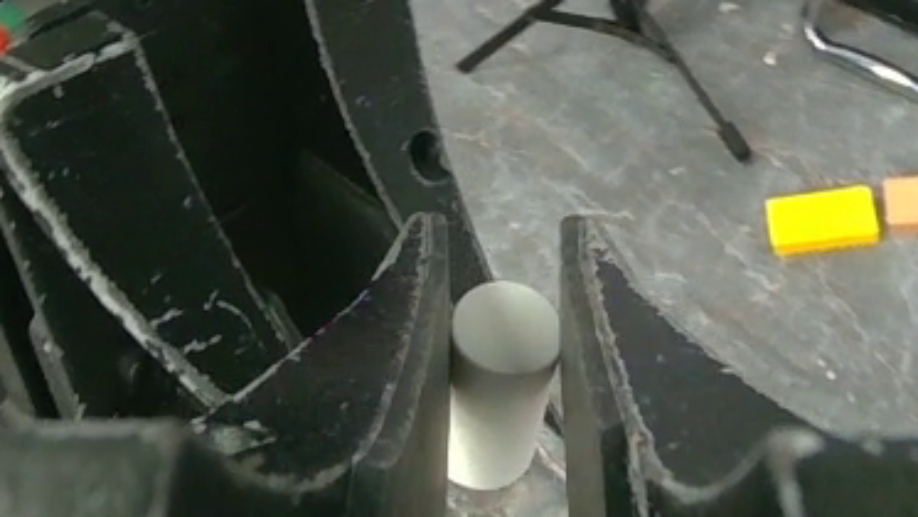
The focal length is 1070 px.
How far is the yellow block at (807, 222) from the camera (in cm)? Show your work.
True span ≈ 5.0 cm
Edge pixels: (770, 228), (875, 213)
Span in the image = √((875 - 770)² + (228 - 213)²) = 106 px
Depth = focal length · true span / span in the image = 1070 · 5.0 / 106 = 50.5 cm
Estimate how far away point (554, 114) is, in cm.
61.5
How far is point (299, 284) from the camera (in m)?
0.20
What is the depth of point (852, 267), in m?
0.51
